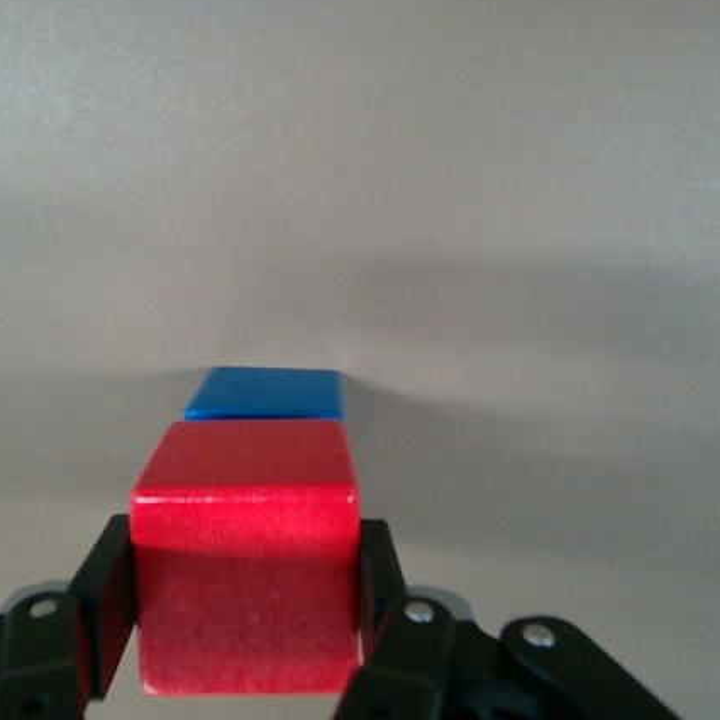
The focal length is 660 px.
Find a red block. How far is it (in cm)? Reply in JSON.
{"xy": [248, 561], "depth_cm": 13.9}
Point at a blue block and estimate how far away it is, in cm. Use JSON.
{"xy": [265, 393], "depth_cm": 20.9}
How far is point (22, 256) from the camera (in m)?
0.241
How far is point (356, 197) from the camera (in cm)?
23.2
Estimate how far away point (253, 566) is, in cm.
13.9
